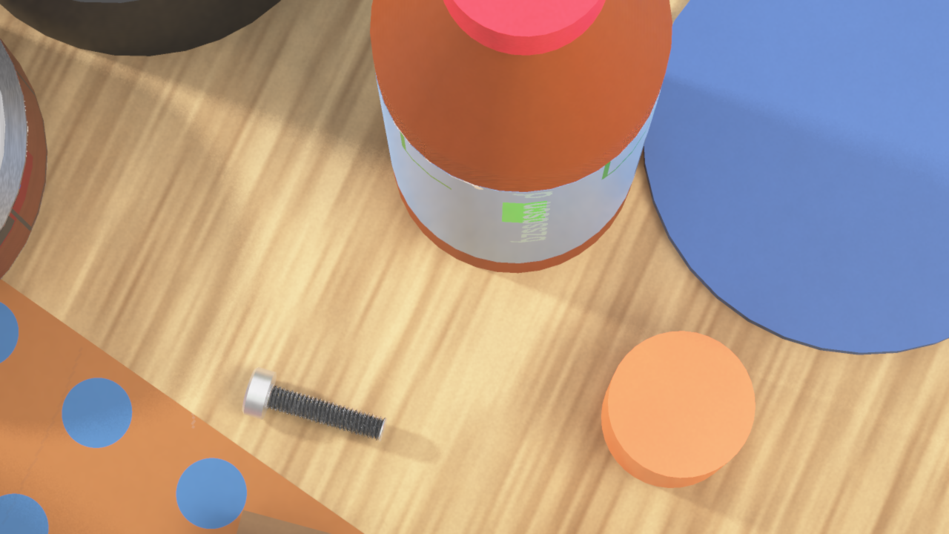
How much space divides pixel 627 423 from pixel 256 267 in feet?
0.322

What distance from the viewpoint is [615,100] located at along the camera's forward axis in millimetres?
458

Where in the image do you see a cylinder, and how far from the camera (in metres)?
[678,409], 0.545 metres

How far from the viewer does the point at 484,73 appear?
1.454ft

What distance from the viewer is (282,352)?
579mm

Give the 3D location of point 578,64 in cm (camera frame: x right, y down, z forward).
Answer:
(1.9, -3.6, 44.4)

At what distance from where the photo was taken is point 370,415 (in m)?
0.571

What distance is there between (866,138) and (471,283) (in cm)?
9.8

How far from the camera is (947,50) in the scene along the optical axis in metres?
0.586

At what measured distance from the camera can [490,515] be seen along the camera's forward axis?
573 millimetres

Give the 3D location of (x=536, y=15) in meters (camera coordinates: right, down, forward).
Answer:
(0.010, -0.042, 0.418)

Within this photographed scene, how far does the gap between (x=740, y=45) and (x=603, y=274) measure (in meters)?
0.063

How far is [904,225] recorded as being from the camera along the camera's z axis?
1.900 ft

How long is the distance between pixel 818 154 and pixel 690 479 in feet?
0.282

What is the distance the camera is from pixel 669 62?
58.5 cm
